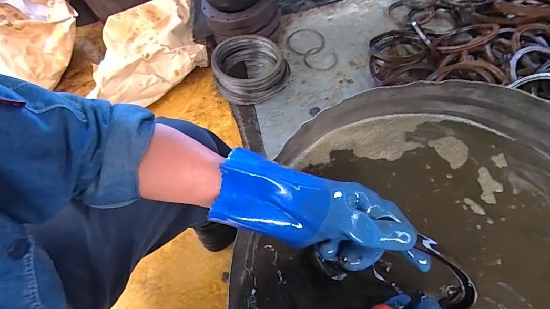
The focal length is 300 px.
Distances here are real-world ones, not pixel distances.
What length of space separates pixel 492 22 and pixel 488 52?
0.460ft

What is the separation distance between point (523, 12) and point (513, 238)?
89.9 cm

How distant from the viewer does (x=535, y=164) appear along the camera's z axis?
49.4 cm

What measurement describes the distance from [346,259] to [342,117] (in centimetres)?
29.0

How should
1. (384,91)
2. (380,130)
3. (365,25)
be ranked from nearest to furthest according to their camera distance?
(384,91) → (380,130) → (365,25)

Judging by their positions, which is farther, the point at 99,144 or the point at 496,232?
the point at 496,232

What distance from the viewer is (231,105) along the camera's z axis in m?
0.928

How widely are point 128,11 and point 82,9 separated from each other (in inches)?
18.53

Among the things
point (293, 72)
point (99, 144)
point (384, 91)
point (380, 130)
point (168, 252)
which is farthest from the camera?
point (293, 72)

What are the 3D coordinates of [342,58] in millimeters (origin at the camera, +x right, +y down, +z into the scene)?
(231, -330, 1021)

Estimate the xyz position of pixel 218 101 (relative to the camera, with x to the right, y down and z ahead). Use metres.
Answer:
(-0.185, -0.174, 0.968)

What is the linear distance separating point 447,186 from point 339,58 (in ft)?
2.180

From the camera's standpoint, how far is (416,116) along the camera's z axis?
54.7 centimetres

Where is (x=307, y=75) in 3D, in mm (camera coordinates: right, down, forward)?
(108, -260, 975)

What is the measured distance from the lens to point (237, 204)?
0.981 ft

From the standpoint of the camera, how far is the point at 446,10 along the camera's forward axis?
108.6cm

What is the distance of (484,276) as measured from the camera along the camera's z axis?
1.362ft

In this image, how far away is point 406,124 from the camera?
0.543 m

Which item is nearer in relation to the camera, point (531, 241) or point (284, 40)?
point (531, 241)

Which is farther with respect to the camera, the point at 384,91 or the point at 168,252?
the point at 168,252

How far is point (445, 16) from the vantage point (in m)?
1.090

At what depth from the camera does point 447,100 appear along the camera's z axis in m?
0.506

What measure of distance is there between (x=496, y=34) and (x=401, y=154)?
660mm
